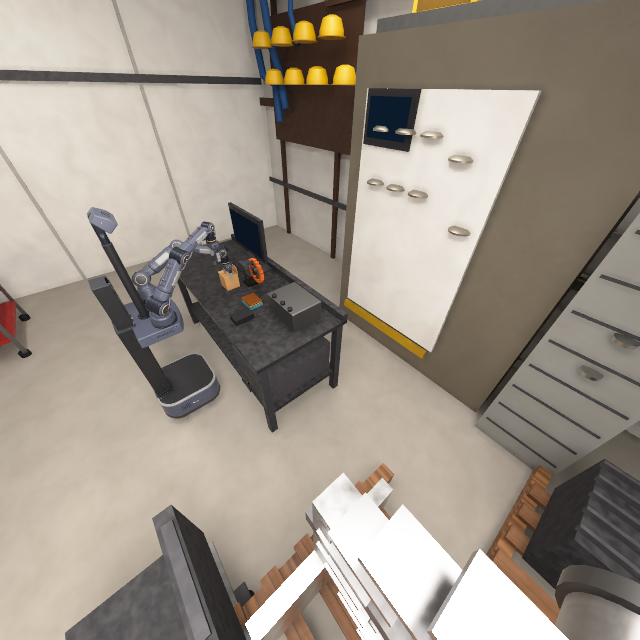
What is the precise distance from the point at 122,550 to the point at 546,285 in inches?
119.85

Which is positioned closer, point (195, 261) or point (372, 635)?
point (372, 635)

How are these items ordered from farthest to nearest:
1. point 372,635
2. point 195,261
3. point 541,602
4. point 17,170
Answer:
1. point 17,170
2. point 195,261
3. point 541,602
4. point 372,635

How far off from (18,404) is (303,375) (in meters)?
2.599

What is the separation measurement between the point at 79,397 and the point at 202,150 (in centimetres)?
369.9

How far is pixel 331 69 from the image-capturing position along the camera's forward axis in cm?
302.2

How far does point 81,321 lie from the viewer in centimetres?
326.4

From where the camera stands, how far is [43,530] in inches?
68.29

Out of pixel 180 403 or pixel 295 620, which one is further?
pixel 180 403

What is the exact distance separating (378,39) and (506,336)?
2.162m

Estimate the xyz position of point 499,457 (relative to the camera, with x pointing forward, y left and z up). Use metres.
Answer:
(2.108, -1.409, -1.079)

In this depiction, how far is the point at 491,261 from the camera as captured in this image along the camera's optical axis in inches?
69.85

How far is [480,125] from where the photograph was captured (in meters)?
1.498

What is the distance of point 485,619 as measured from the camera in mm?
331

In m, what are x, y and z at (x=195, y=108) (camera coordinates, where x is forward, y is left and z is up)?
(3.785, 1.755, 2.981)

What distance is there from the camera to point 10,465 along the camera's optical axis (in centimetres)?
202.7

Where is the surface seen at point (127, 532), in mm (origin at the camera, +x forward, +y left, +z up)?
(1731, 1241, -1370)

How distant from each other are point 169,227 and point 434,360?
4.376m

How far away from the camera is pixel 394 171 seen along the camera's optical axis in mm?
2009

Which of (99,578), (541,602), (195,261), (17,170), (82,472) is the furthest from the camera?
(17,170)

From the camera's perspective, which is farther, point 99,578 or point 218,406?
point 218,406

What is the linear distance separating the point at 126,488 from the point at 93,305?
2629mm

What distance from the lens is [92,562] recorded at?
1.621 metres
